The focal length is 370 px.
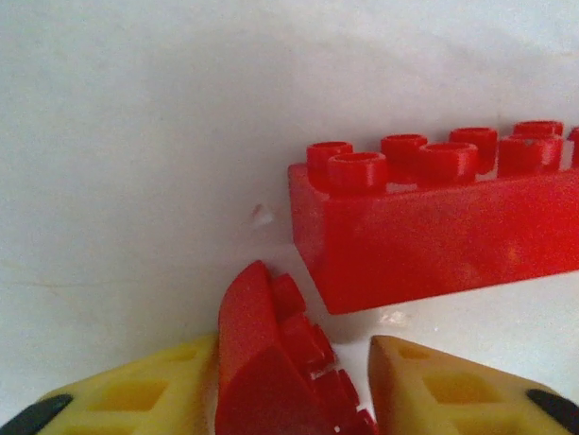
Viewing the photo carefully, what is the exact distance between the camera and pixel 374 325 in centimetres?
9.9

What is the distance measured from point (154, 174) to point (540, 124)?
3.36 inches

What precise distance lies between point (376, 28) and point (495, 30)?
0.028 metres

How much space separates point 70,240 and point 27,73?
0.033m

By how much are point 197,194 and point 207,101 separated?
0.020 m

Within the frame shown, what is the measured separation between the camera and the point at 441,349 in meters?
0.106

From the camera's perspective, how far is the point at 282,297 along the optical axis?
76 millimetres

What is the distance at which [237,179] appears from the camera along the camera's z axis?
81mm

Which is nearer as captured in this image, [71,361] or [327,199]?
[327,199]

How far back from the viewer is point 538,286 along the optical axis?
0.346 ft

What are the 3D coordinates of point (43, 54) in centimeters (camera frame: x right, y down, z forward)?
(-4.5, -3.0, 6.8)

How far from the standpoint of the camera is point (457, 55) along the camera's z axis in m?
0.081

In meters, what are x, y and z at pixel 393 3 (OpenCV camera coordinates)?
(0.021, -0.044, 0.075)

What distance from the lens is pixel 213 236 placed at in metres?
0.084

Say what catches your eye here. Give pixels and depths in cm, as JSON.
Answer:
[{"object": "long red brick", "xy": [442, 227], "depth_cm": 5.7}, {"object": "small tilted red brick", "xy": [267, 369], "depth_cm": 6.2}]

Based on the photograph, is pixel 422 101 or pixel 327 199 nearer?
pixel 327 199

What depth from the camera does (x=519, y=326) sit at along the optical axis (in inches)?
4.29
